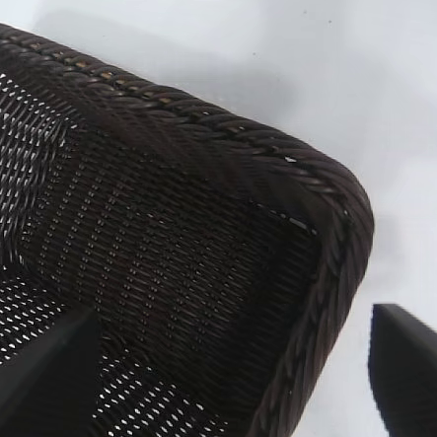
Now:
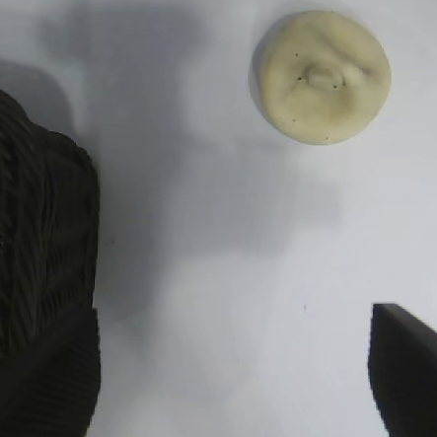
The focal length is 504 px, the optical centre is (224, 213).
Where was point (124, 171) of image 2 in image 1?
hidden
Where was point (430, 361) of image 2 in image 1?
on the gripper
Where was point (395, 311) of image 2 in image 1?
on the gripper
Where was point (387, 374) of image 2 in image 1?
on the gripper
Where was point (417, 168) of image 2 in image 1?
out of view
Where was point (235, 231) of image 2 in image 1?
out of view
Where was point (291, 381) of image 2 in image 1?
out of view
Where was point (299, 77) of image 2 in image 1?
out of view
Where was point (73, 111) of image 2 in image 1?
hidden
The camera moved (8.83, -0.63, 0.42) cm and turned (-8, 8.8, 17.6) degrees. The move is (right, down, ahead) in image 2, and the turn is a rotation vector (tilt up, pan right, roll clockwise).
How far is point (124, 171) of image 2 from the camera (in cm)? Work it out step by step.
In image 1: hidden, so can't triangulate
Estimated depth ≈ 28.9 cm
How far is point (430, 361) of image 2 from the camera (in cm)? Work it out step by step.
In image 1: it moves with the camera, so can't triangulate
Estimated depth ≈ 9.1 cm
